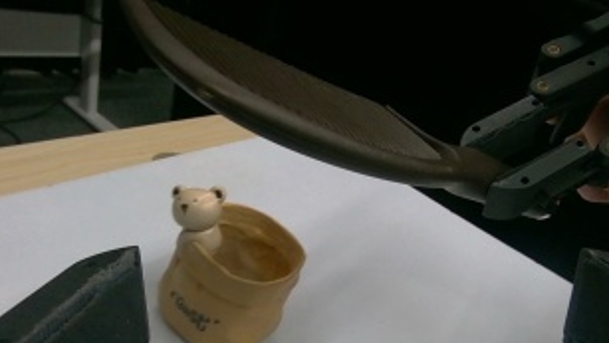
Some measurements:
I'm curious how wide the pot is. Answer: Approx. 7.3 centimetres
